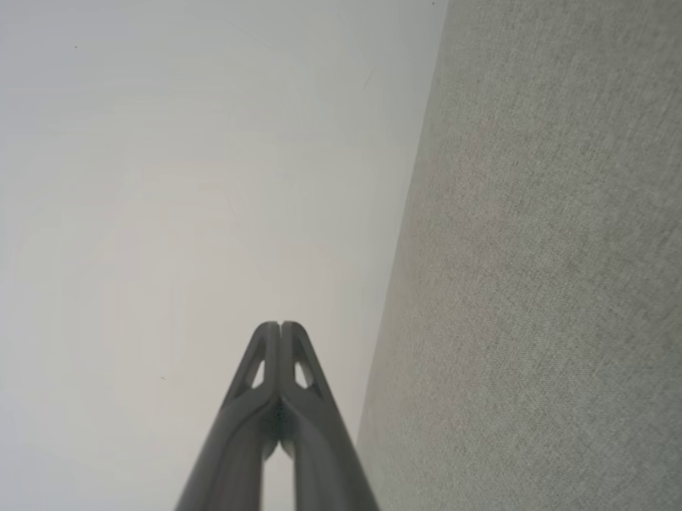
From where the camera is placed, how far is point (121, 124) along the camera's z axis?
47.4cm

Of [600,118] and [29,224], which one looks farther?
[29,224]

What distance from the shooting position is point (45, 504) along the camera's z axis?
0.716 meters

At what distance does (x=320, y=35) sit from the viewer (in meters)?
0.489

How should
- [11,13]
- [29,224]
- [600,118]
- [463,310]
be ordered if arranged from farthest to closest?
[29,224] > [11,13] > [463,310] > [600,118]

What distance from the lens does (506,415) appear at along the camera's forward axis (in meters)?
0.224

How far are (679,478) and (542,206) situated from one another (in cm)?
11.0

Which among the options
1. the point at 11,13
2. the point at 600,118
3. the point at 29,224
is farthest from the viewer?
the point at 29,224

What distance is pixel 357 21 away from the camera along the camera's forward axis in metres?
0.490

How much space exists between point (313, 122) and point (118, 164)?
0.252 metres

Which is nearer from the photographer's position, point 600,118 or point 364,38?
point 600,118

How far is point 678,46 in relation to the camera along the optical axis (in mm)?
140

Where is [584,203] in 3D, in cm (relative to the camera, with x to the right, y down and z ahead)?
(9.4, -2.0, 17.7)

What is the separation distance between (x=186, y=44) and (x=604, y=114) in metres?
0.442

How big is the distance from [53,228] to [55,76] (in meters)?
0.195

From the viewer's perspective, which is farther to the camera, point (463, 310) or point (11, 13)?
point (11, 13)

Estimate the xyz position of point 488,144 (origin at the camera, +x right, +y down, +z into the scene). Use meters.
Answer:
(0.081, -0.062, 0.246)

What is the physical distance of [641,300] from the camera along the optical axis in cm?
15.2

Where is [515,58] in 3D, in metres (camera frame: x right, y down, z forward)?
(0.087, -0.099, 0.224)

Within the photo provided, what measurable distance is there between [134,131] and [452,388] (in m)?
0.448

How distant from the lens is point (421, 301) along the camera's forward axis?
344mm

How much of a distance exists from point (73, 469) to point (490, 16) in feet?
2.985

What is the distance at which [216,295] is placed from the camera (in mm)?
583
